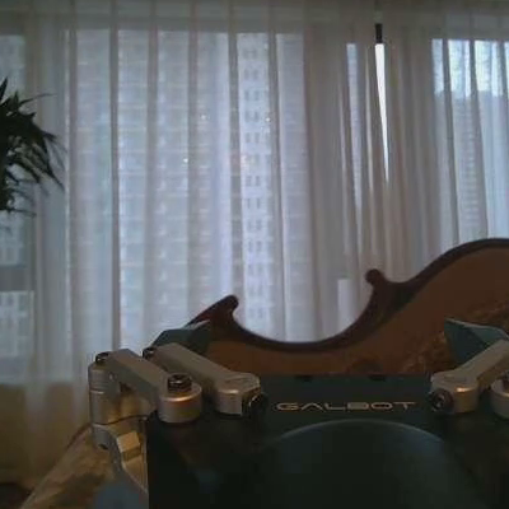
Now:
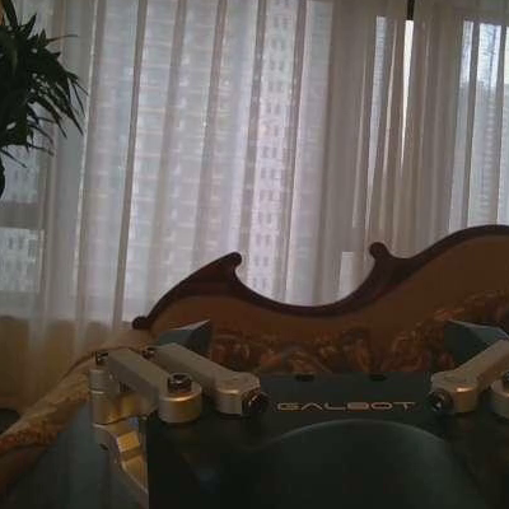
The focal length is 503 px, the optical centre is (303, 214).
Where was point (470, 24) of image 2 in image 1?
[438, 42]
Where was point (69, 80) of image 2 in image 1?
[46, 139]
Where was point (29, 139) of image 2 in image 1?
[11, 203]
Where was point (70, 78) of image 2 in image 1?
[47, 137]
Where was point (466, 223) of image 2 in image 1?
[458, 239]
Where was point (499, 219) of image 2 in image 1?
[490, 231]
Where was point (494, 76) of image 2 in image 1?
[467, 90]
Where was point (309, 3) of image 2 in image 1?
[279, 36]
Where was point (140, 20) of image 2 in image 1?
[113, 71]
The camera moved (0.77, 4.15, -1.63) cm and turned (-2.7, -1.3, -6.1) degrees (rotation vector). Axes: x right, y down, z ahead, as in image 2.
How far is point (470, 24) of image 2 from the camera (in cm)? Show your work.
In image 1: (438, 42)
Lens distortion: small
Without the rotation = (438, 42) rotated by (2.7, 1.3, 6.1) degrees = (472, 30)
Shift in y = 30 - 24 = 6 px, too small to triangulate
Depth: about 265.5 cm
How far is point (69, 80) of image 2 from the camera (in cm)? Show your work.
In image 1: (46, 139)
Lens distortion: small
Without the rotation = (46, 139) rotated by (2.7, 1.3, 6.1) degrees = (68, 89)
Shift in y = 89 - 80 = 9 px, too small to triangulate
Depth: about 189.1 cm
